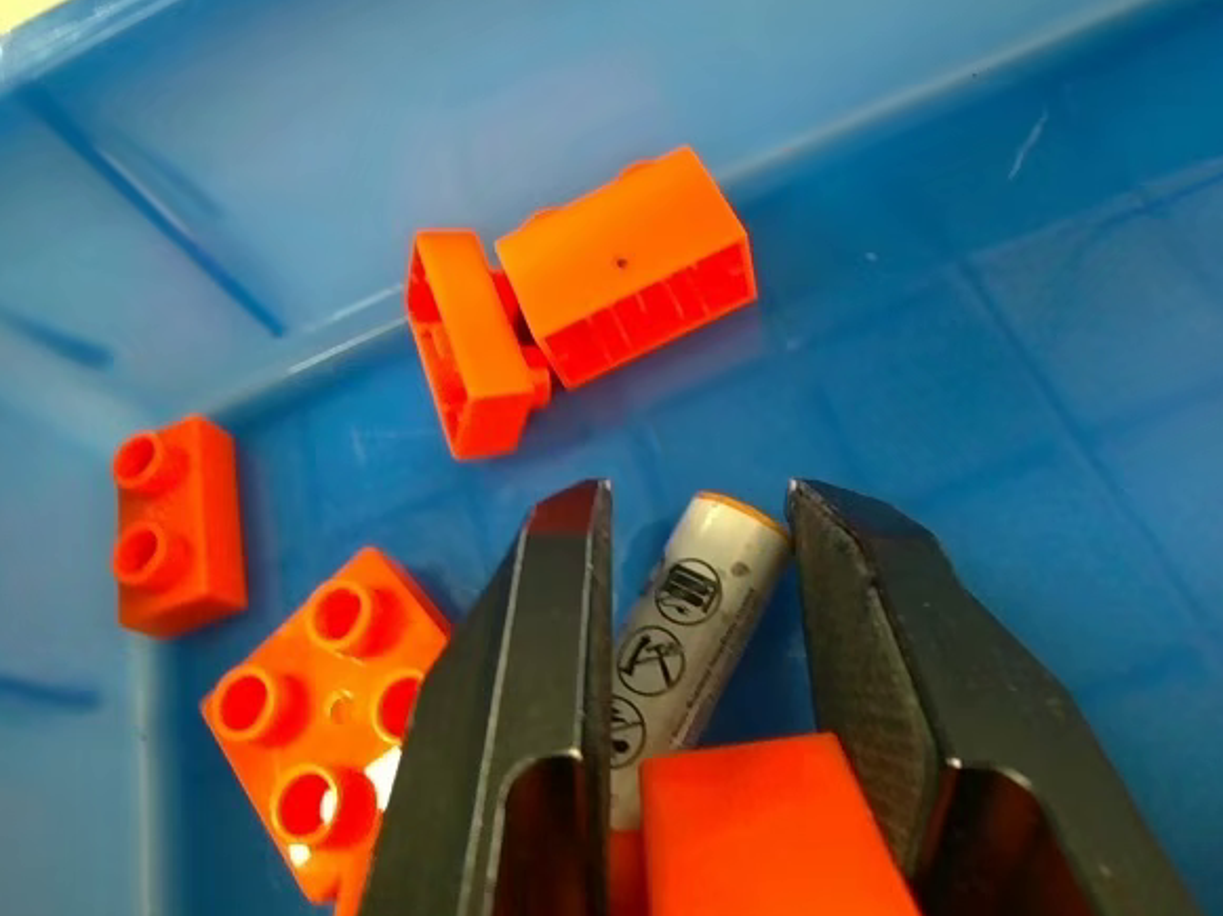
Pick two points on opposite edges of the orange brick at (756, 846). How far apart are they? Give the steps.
True size: about 1.8 cm
Endpoints: (645, 846), (887, 846)
Apparent size = 887 - 645 = 242 px
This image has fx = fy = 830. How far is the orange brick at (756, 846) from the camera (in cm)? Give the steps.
Depth = focal length * true size / apparent size = 830 * 1.8 / 242 = 6.2 cm
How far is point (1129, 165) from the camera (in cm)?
11.8
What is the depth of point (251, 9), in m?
0.094
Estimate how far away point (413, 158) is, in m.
0.117
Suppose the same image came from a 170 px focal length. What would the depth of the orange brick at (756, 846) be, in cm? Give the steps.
Depth = focal length * true size / apparent size = 170 * 1.8 / 242 = 1.3 cm
